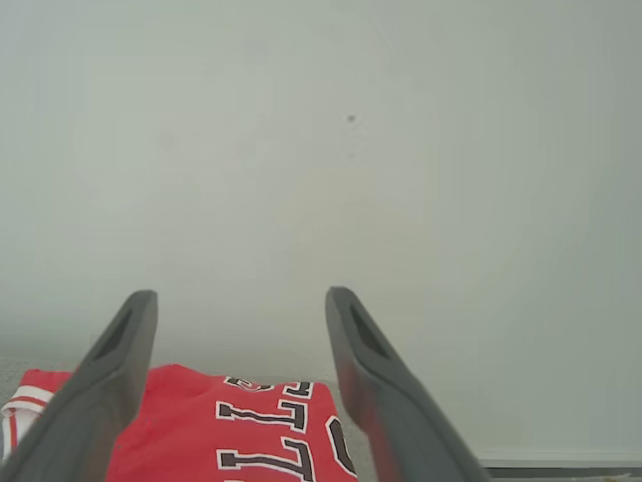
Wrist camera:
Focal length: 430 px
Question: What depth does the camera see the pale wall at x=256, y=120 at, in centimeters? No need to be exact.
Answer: Roughly 38 centimeters.

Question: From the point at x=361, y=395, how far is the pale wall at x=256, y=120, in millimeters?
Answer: Just about 328 millimeters.

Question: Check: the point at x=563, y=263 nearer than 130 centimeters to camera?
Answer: yes

